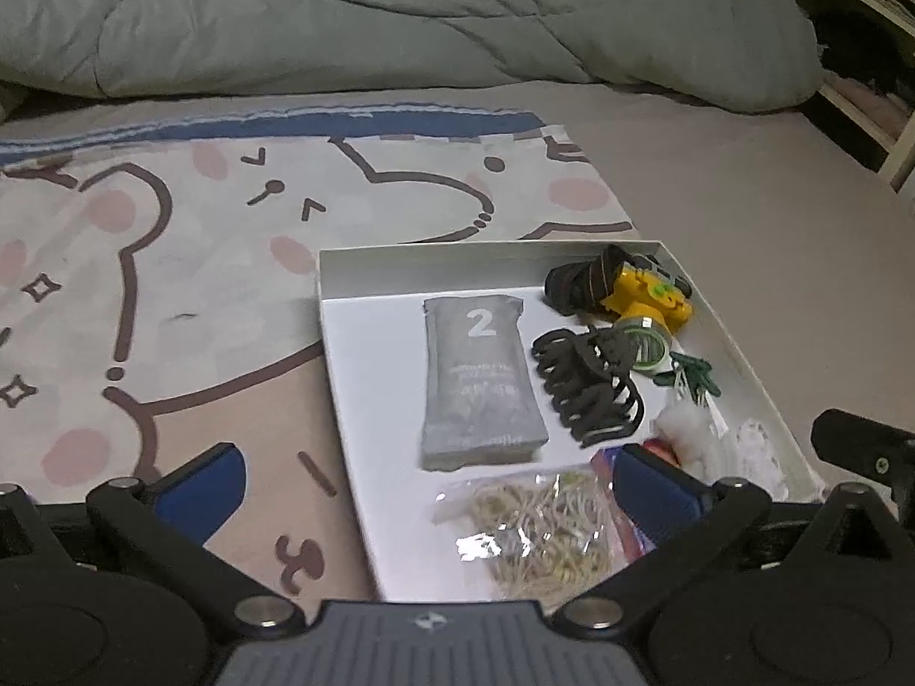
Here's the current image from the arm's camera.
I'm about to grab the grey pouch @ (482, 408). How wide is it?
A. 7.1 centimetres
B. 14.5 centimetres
A
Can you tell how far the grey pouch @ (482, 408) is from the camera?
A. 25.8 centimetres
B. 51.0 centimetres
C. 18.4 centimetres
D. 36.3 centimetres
D
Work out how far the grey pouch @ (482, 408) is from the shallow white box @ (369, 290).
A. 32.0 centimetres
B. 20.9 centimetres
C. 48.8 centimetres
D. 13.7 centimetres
D
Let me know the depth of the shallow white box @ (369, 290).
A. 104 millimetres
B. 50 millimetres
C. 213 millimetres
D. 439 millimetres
D
